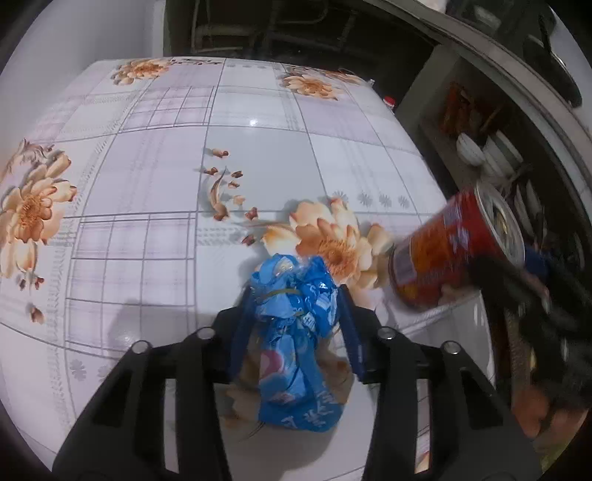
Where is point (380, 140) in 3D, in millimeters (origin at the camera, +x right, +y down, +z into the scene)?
(104, -120, 255)

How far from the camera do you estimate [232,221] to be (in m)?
0.150

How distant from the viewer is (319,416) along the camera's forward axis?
7.4cm

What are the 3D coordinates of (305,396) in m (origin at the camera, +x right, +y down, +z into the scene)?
(0.004, 0.068, 0.079)

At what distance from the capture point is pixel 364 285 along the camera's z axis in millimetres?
154

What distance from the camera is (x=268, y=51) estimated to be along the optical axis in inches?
32.28

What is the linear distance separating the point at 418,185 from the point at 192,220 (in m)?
0.234

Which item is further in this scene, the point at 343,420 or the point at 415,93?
the point at 415,93

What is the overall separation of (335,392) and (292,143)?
205 mm

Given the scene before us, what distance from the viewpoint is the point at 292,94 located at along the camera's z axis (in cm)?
25.6

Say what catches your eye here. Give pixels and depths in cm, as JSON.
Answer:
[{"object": "floral tablecloth", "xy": [155, 207], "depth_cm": 13.7}, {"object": "crumpled blue wrapper", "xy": [296, 340], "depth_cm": 9.3}]

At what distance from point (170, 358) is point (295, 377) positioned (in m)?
0.050

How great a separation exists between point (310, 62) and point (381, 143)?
0.986 meters

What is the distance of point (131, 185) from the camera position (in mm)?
138

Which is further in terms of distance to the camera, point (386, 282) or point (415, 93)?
point (415, 93)

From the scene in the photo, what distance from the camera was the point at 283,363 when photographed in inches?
3.31

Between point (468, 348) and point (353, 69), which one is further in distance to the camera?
point (353, 69)

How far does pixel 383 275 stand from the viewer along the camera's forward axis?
0.162 metres
